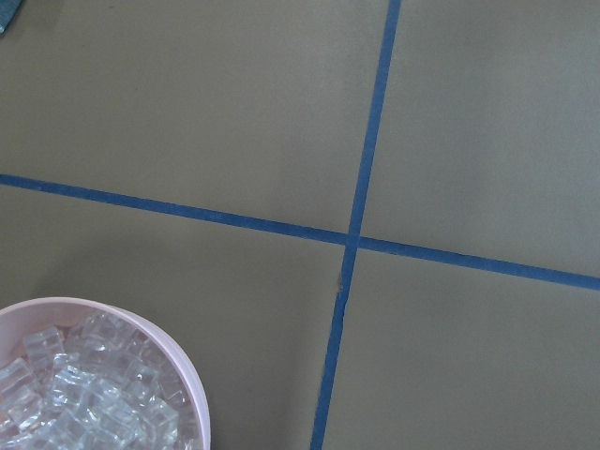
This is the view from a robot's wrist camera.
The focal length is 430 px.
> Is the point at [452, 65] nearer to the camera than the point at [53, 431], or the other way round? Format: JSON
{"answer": "point at [53, 431]"}
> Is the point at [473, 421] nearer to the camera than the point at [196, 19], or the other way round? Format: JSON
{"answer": "point at [473, 421]"}
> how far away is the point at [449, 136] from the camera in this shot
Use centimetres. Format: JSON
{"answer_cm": 37.5}
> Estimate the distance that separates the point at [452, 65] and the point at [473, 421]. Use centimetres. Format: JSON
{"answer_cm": 30.2}
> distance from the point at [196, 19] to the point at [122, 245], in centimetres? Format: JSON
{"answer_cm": 22.0}
